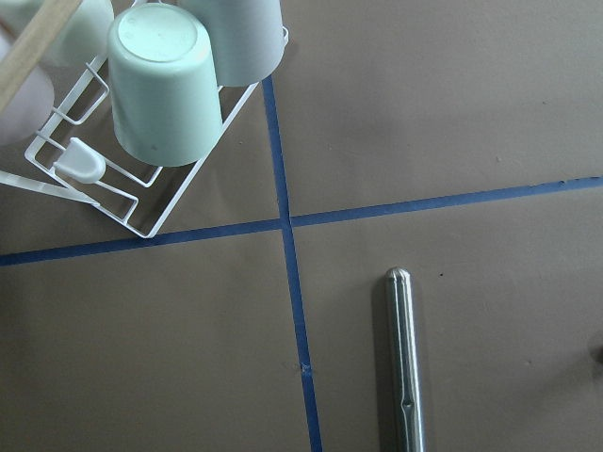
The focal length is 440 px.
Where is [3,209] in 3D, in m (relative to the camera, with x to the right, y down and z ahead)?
(-0.266, -0.017, 0.389)

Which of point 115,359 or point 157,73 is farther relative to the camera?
point 115,359

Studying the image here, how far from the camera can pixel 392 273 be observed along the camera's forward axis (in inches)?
15.29

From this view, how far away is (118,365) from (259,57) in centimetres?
28.7

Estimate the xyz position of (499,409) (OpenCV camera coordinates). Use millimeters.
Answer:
(181, 166, 401)

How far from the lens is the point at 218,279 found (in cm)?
39.5

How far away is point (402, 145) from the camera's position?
407mm

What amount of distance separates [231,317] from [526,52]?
1.221 feet

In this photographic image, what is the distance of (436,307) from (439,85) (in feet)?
0.680

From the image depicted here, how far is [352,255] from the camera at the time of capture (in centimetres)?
40.1

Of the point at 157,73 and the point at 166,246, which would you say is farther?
the point at 166,246

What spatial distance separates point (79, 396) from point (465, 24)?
490 millimetres

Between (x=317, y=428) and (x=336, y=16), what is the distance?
37.9 cm

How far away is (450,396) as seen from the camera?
40.0 cm

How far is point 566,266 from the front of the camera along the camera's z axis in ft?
1.341

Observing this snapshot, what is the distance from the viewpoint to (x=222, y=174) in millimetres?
399

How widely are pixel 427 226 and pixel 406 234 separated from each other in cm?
2.1

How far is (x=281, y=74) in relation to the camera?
40.4cm

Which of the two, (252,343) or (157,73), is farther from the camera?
(252,343)

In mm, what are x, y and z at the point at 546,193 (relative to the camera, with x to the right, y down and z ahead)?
(230, -33, 411)

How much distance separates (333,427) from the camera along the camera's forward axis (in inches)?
15.51
